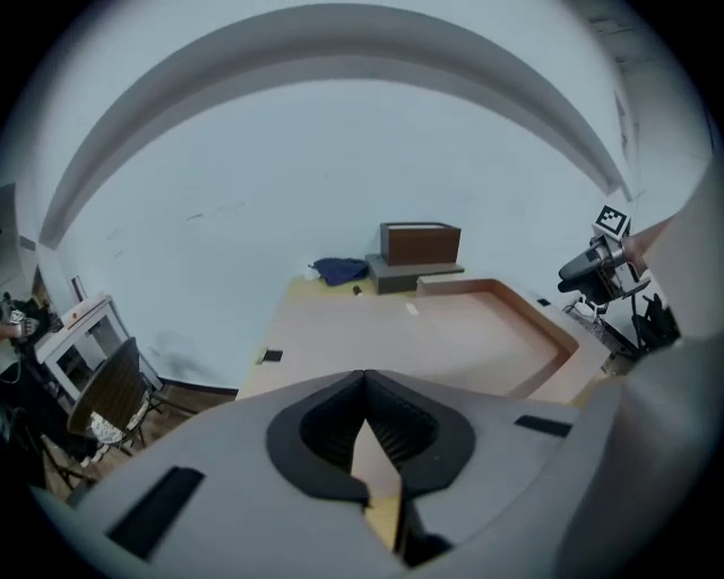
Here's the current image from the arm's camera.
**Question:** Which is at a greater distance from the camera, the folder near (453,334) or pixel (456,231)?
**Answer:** The farther one is pixel (456,231).

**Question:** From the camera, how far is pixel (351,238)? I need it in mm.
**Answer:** Around 517 mm.

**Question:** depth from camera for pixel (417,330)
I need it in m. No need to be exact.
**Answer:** About 0.29 m.

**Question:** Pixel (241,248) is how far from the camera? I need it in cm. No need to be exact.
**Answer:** 48 cm.

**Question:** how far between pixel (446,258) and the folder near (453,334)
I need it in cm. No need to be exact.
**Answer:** They're about 25 cm apart.

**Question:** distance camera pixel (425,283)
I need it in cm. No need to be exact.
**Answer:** Approximately 34 cm.

